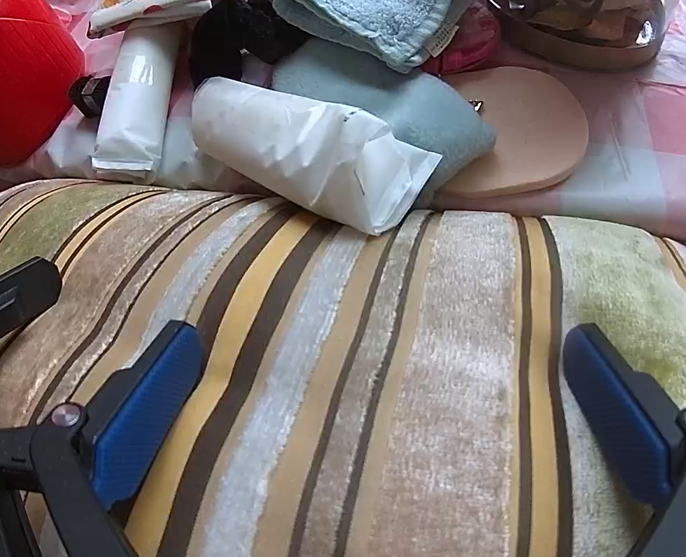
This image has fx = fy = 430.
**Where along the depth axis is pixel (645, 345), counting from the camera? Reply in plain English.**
The z-distance from the camera to pixel (645, 345) is 10.0 cm.

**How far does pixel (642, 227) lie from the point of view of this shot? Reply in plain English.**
The scene depth at pixel (642, 227) is 16.7 cm.

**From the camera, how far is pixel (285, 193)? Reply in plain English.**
Pixel (285, 193) has a depth from the camera of 16.3 cm.

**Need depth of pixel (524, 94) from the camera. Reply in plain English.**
In this image, the depth of pixel (524, 94) is roughly 18.6 cm.

